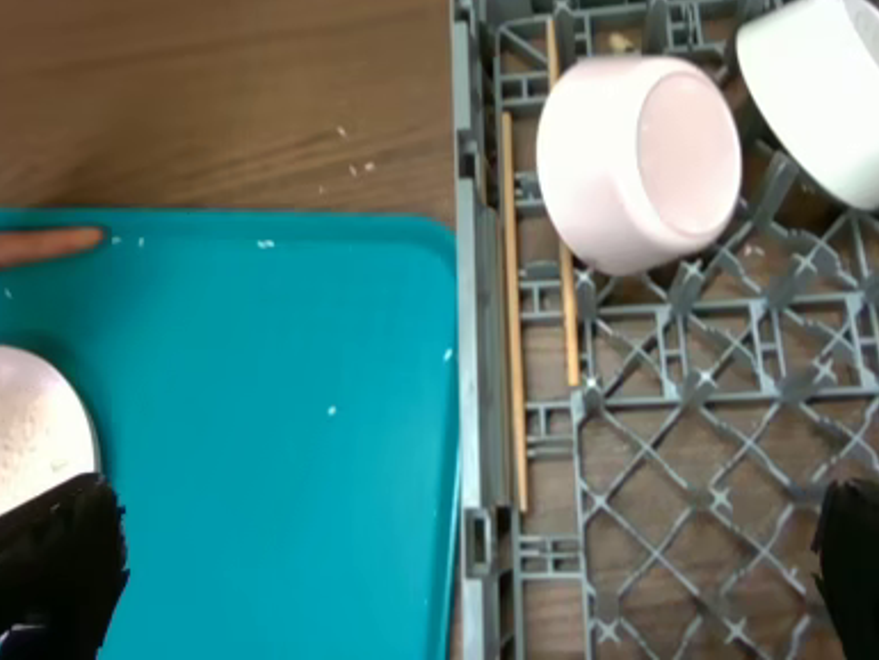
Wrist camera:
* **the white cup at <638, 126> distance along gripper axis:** 27 cm
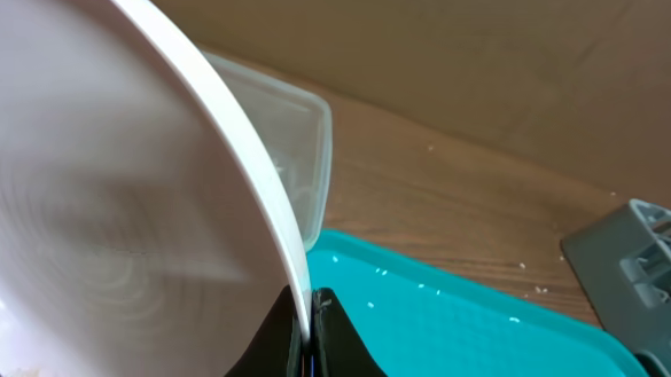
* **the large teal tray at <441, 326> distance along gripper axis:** 19 cm
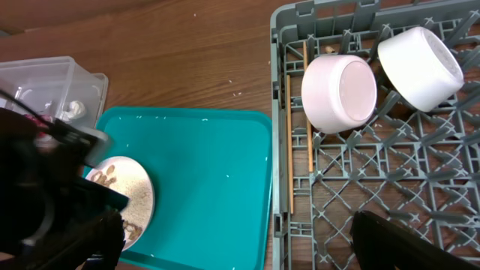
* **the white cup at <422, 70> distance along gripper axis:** 23 cm
